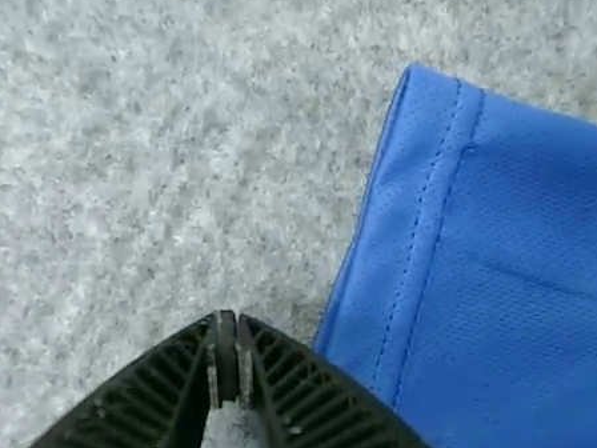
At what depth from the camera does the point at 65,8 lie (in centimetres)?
13.8

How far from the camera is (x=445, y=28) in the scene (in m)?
0.15

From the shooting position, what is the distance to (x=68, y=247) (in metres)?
0.14

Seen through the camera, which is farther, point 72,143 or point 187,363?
point 72,143

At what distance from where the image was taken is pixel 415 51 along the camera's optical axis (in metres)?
0.15

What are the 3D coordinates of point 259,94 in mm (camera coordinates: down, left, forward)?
(-31, 9, 142)

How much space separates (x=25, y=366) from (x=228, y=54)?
0.09 m

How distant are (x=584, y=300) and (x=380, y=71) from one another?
0.07 metres

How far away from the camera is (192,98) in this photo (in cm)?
14.0

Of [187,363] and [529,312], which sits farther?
[529,312]

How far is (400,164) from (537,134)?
0.03 metres

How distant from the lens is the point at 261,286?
14.0 centimetres

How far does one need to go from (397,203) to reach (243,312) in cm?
4.4

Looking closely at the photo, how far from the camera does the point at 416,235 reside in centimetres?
13.9

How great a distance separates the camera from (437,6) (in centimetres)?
15.0

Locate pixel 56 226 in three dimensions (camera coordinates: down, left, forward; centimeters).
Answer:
(0.0, 5.5, 13.5)

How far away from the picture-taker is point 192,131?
0.460 feet

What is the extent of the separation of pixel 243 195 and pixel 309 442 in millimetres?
65

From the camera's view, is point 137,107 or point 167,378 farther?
point 137,107

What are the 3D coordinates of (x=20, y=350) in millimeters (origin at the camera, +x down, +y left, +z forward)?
(28, 62, 133)

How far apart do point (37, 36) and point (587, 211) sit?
0.438 ft
